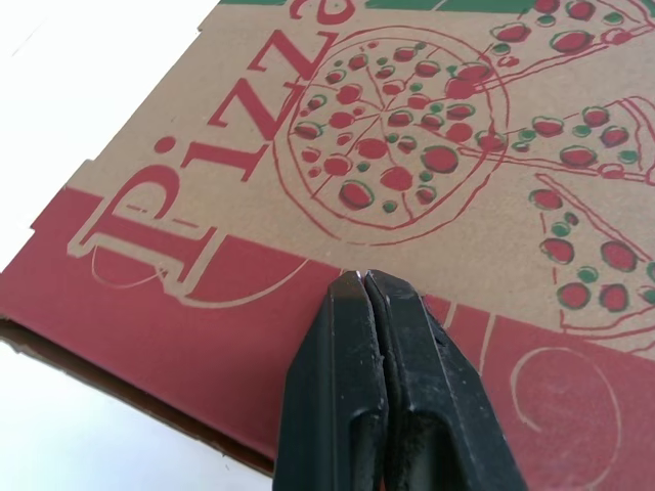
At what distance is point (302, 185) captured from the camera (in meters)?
0.126

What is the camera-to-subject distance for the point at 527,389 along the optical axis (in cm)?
8.5

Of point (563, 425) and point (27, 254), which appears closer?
point (563, 425)

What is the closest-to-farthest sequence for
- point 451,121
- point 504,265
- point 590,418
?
point 590,418
point 504,265
point 451,121

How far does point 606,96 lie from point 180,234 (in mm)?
136

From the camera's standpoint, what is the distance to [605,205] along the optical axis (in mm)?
104

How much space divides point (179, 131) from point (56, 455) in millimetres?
137

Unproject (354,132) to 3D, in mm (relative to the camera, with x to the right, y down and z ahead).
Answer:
(8, -37, 133)

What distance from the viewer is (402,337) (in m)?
0.068

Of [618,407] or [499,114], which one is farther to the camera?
[499,114]

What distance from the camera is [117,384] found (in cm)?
10.9

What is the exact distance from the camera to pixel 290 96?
0.487 feet

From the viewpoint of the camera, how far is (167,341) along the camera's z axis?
10.6 centimetres

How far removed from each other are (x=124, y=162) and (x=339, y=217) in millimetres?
87

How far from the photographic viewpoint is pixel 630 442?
0.251 feet

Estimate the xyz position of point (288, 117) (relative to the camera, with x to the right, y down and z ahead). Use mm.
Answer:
(-15, -46, 143)

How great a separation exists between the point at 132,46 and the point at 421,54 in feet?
0.641

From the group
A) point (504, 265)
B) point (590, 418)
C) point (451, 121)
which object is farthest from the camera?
point (451, 121)

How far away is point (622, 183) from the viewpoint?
10.6cm

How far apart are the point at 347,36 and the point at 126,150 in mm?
96

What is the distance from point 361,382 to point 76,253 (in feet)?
0.368

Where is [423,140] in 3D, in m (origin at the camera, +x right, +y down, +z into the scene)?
(0.029, -0.033, 0.126)

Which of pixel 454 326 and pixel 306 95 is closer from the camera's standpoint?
pixel 454 326
